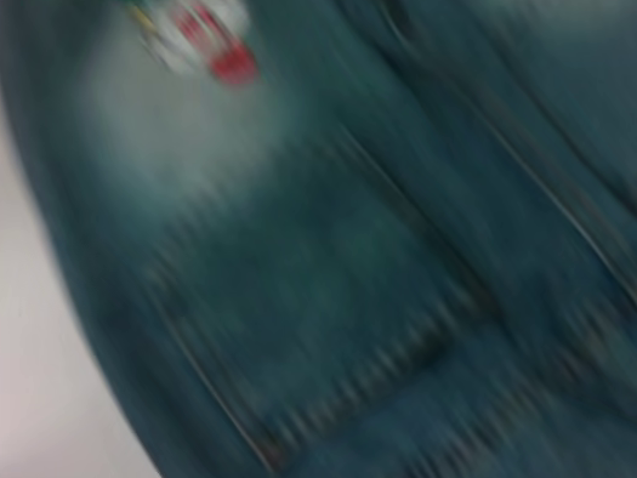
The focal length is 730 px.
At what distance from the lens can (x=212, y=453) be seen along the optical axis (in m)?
0.308

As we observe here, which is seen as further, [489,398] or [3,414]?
[3,414]

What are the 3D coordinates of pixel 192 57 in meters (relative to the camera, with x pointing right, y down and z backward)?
(-0.068, -0.099, -0.401)

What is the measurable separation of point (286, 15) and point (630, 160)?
19.2cm

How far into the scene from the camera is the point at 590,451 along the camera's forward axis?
0.882 ft

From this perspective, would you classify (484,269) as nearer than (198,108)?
Yes

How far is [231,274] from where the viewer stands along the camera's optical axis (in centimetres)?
33.9

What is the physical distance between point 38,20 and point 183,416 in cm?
26.7

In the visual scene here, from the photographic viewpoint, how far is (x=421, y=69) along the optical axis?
1.163 feet

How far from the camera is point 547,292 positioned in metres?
0.295

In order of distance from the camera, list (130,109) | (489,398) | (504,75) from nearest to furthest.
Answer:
1. (489,398)
2. (504,75)
3. (130,109)

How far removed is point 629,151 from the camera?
309 millimetres

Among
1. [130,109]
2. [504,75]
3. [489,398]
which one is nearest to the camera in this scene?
[489,398]

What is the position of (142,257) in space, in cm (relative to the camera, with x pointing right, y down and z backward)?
(-8.4, 0.9, -35.7)

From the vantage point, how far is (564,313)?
0.953 feet

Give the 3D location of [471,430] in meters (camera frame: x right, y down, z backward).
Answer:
(0.058, 0.073, -0.283)

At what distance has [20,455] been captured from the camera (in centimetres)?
33.2

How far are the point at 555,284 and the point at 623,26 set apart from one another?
5.07 inches

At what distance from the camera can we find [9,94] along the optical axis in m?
0.427

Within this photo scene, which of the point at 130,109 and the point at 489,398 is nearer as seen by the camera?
the point at 489,398

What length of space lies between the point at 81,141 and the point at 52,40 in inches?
3.14

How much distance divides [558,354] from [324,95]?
168 mm

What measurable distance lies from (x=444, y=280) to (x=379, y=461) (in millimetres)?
78
